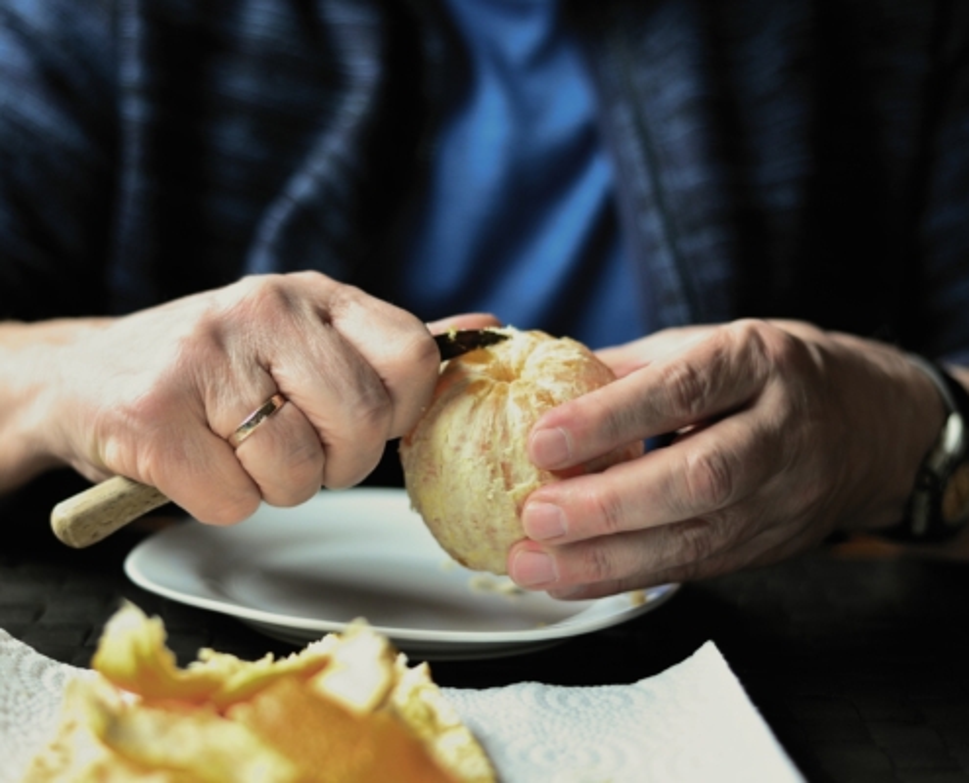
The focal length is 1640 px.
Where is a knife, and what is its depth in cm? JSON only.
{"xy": [141, 498], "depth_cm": 55.6}
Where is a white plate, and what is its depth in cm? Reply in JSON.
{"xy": [361, 582], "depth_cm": 64.1}
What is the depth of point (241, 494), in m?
0.560
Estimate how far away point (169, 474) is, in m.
0.550
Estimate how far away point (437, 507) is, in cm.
58.1
